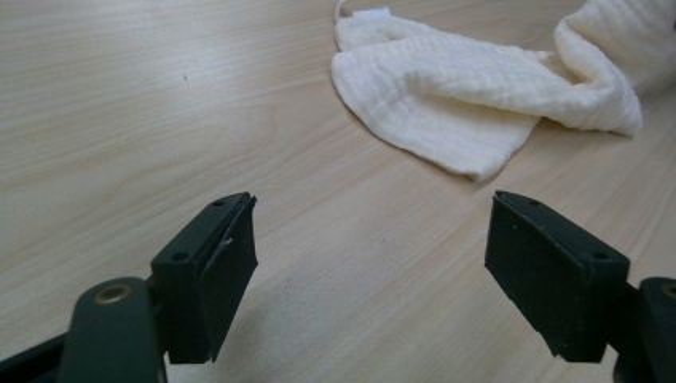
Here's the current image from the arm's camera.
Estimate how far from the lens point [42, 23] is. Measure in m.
It's about 0.194 meters away.

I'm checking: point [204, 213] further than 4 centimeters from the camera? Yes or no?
Yes

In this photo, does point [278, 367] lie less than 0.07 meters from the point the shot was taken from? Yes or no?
No

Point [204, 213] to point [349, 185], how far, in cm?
My estimate is 8.9 centimeters.

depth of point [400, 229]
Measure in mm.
156 millimeters or so.

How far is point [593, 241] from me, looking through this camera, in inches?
2.8 inches, roughly.

